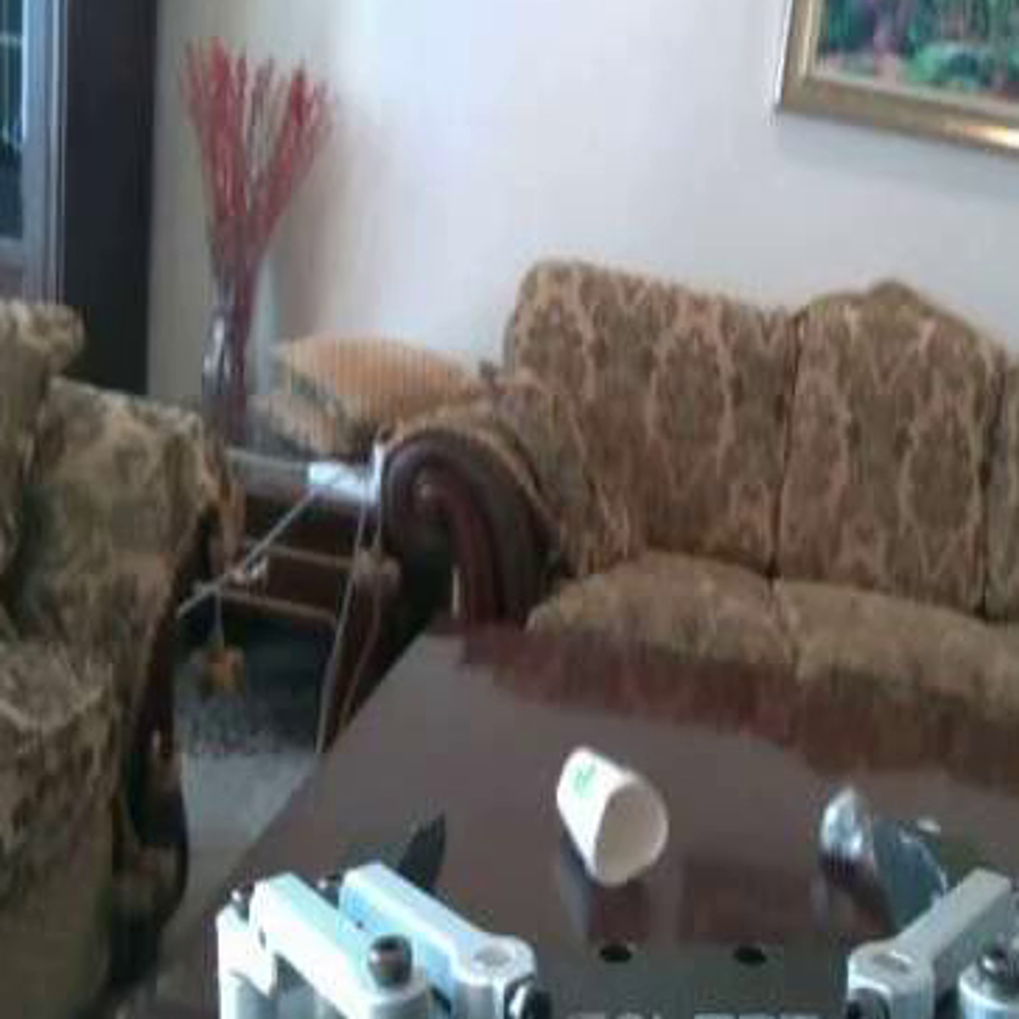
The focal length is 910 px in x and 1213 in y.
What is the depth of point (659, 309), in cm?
239.9
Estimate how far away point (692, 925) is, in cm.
78.3
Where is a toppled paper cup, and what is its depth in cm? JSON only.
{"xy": [614, 816], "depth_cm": 81.5}
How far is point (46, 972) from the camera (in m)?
1.193
